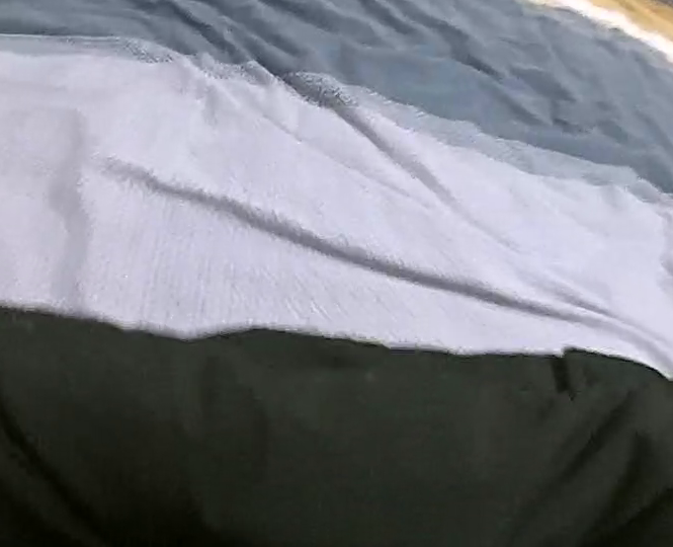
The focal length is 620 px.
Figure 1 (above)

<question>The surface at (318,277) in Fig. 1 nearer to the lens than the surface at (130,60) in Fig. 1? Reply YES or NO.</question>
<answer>YES.</answer>
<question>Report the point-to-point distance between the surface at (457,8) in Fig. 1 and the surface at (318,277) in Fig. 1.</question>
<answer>37.9 centimetres.</answer>
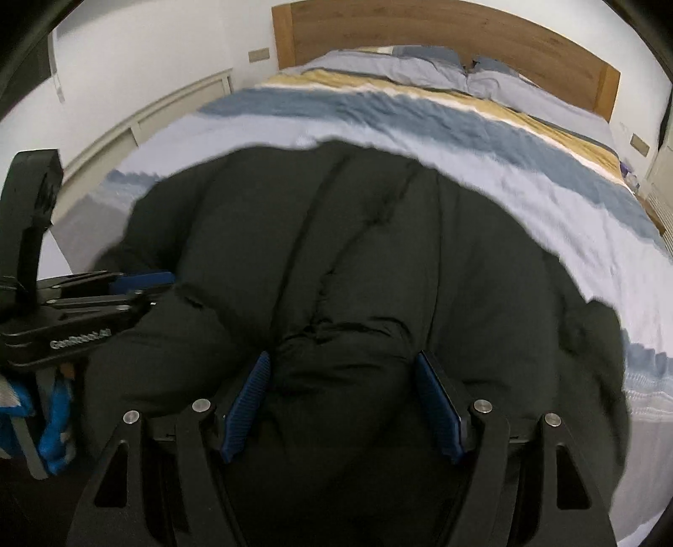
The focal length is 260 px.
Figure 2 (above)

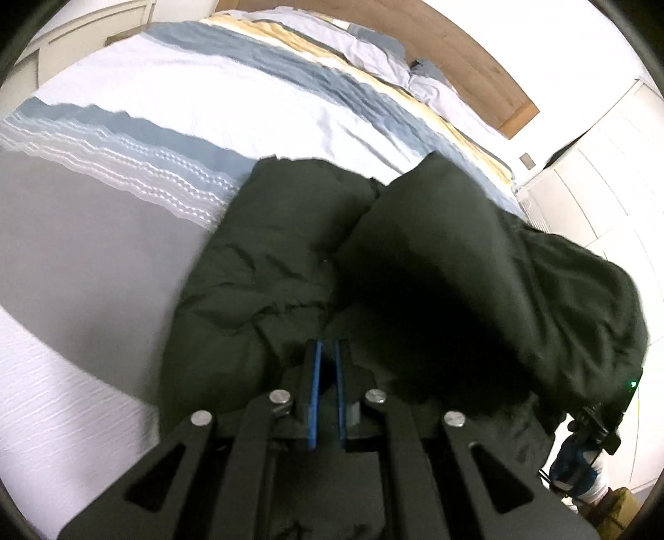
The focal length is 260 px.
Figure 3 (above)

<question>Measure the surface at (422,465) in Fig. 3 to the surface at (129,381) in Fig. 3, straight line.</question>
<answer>17.9 centimetres.</answer>
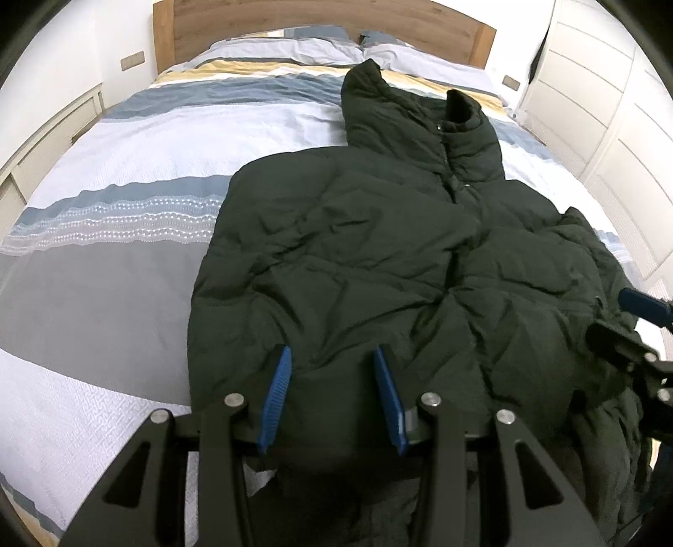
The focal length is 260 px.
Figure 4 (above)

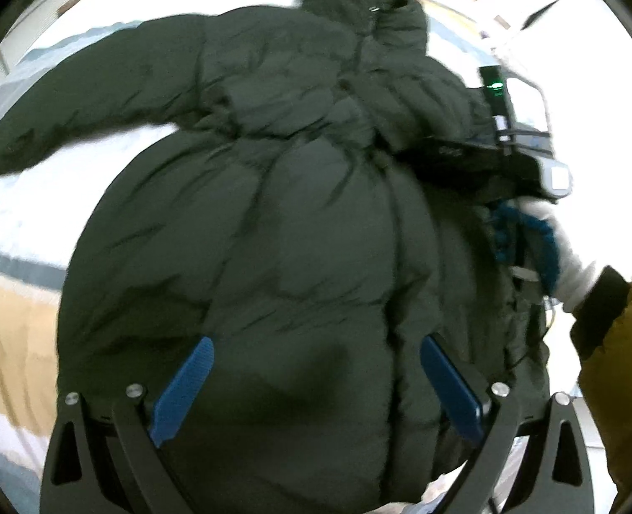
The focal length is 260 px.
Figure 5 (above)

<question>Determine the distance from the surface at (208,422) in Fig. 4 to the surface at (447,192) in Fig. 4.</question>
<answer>29.3 centimetres.</answer>
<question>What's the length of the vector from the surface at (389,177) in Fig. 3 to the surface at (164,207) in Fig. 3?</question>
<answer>32.9 centimetres.</answer>
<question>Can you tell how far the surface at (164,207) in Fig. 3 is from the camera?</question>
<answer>19.0 centimetres.</answer>
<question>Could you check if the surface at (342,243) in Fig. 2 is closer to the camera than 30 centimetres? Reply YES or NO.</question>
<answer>YES.</answer>
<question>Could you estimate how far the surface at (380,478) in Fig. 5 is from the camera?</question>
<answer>11.7 centimetres.</answer>
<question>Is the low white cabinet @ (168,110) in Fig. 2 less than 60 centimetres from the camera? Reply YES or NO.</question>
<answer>NO.</answer>
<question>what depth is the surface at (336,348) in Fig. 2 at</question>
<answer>10.3 centimetres.</answer>
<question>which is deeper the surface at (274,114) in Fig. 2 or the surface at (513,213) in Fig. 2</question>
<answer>The surface at (274,114) in Fig. 2.</answer>
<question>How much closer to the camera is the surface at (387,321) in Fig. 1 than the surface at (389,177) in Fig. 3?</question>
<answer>9.8 centimetres.</answer>
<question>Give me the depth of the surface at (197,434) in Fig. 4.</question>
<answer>6.3 centimetres.</answer>
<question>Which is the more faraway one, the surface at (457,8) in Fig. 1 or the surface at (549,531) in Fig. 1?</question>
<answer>The surface at (457,8) in Fig. 1.</answer>
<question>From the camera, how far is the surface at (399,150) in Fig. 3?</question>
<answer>46.0 centimetres.</answer>
